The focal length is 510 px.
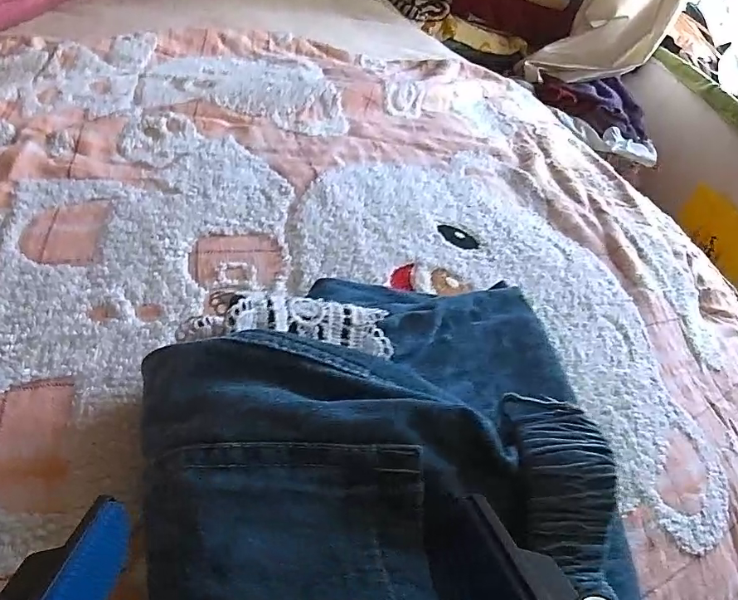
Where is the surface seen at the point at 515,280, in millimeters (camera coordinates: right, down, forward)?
(95, -15, 325)

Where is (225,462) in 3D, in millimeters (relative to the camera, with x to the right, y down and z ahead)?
(-38, 44, 129)

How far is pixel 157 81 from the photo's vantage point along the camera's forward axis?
0.414 metres

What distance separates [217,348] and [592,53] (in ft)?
5.898

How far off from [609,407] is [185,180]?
0.281 m

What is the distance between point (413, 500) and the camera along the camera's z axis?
0.133 m

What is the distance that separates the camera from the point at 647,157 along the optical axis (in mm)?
1380

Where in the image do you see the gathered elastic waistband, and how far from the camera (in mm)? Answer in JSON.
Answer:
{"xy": [565, 470], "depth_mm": 138}

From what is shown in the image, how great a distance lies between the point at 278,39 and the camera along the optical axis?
22.42 inches

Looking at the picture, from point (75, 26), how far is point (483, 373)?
2.324 feet

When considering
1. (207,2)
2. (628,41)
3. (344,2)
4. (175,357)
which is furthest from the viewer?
(628,41)

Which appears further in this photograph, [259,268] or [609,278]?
[609,278]

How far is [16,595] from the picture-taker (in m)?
0.058

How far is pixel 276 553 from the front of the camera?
0.116 metres

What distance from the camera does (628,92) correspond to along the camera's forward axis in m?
1.495

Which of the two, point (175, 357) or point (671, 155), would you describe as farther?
point (671, 155)

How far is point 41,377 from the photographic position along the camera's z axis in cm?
17.0

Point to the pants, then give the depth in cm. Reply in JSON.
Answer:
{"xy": [336, 559], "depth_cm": 11.8}

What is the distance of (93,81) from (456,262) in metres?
0.347
